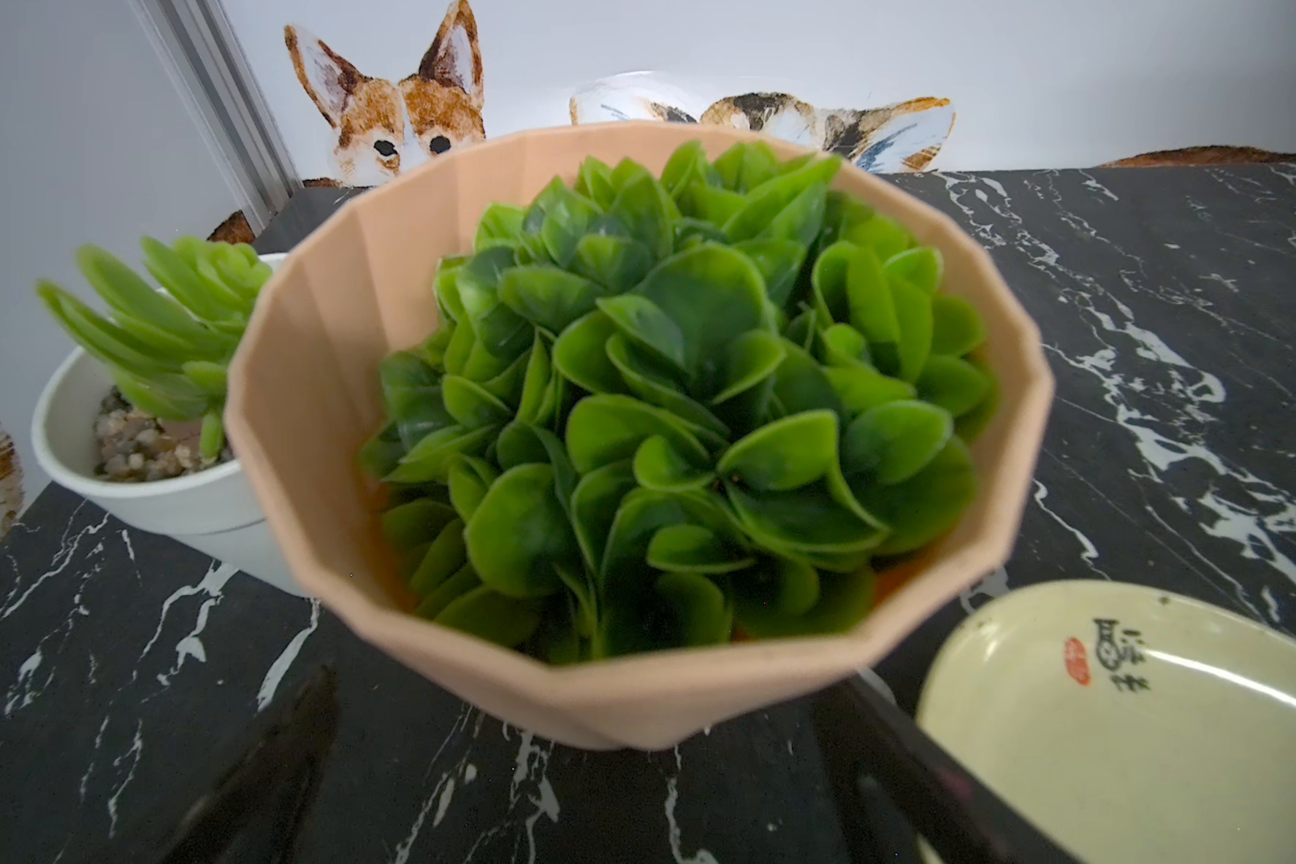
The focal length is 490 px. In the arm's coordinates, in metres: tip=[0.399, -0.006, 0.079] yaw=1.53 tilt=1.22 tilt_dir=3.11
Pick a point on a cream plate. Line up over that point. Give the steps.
Cream plate: pixel (1110, 697)
Going straight down, the gripper lands at: (589, 761)
Offset right in the image ~ 0.147 m
Offset up in the image ~ 0.011 m
Image right, in the arm's axes = (cos(yaw), sin(yaw)) = (cos(1.53), sin(1.53)) = (0.041, 0.999)
Image up, in the arm's axes = (-sin(yaw), cos(yaw)) = (-0.999, 0.041)
Move = offset right * image right + offset up * image up = 0.147 * (0.041, 0.999) + 0.011 * (-0.999, 0.041) = (-0.005, 0.147) m
New position = tip + move = (0.399, -0.006) + (-0.005, 0.147) = (0.394, 0.141) m
Distance to move = sqrt((-0.005)**2 + 0.147**2) = 0.147 m
Lined up to begin with (within 0.02 m)? 0.147 >= 0.02, so no
